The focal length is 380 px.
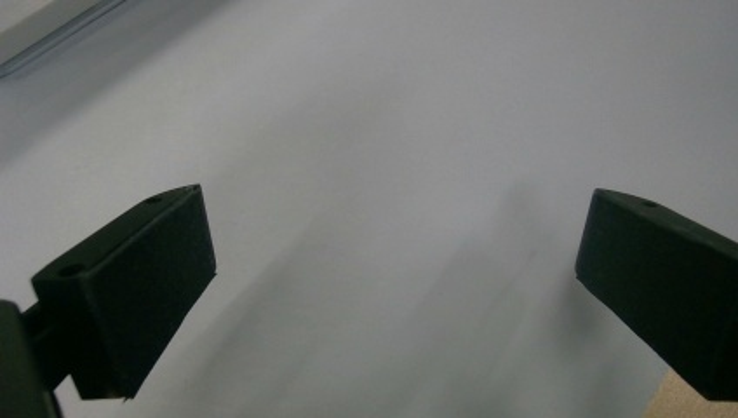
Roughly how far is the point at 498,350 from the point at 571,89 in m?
0.100

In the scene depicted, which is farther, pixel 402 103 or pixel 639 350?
pixel 402 103

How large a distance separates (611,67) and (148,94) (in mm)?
183

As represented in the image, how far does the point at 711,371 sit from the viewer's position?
0.062 m

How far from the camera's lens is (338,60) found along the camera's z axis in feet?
0.502

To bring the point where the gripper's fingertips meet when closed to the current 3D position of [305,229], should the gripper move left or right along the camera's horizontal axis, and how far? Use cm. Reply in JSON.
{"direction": "left", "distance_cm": 3.1}

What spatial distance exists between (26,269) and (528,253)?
6.43 inches

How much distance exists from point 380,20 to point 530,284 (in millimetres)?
122

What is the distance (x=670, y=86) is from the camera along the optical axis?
140 millimetres

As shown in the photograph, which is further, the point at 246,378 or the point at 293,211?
the point at 293,211

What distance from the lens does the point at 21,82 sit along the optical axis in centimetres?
15.7

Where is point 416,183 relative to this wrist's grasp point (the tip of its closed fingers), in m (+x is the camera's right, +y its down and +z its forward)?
(0.006, -0.011, 0.018)

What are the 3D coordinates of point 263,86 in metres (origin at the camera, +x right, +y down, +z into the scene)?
(-0.042, -0.049, 0.150)

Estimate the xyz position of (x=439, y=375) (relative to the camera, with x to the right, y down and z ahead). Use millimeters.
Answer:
(20, 46, 105)

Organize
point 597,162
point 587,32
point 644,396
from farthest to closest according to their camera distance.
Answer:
point 587,32 → point 597,162 → point 644,396

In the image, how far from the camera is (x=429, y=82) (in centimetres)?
14.6

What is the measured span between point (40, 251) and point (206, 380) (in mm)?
75

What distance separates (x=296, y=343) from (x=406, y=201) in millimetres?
56

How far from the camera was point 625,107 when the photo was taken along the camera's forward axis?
0.137 m

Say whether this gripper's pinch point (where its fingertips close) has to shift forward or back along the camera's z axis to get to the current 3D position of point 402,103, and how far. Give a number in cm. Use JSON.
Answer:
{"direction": "forward", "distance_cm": 3.1}

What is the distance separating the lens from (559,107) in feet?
0.455

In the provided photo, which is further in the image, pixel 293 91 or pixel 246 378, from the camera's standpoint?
pixel 293 91

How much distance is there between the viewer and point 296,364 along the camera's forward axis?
108 mm

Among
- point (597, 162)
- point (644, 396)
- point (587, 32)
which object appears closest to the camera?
point (644, 396)

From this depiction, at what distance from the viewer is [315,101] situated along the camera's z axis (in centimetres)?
14.6

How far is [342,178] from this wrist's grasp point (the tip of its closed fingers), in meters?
0.031

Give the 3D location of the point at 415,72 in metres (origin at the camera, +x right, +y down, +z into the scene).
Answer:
(0.018, -0.054, 0.149)
